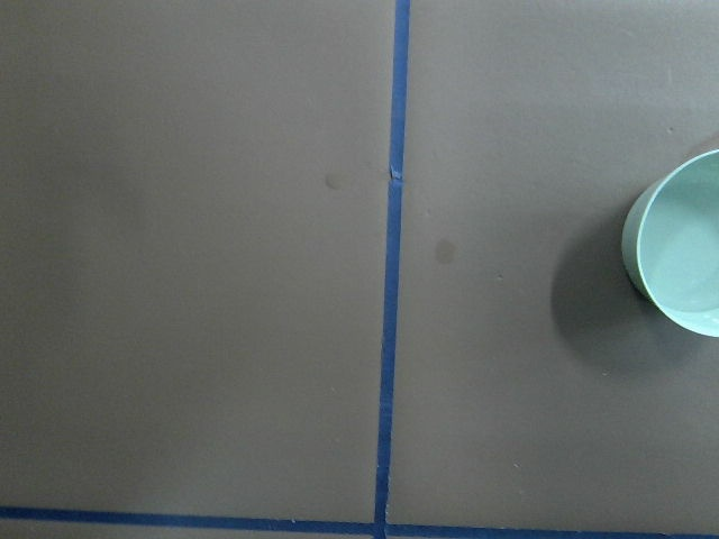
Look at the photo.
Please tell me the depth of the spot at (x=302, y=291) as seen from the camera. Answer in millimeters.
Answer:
369 mm.
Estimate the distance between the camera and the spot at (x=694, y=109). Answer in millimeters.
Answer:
357 mm.
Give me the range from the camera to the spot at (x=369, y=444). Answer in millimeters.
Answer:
378 mm.
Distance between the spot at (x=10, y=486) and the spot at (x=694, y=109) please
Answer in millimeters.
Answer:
557 mm.
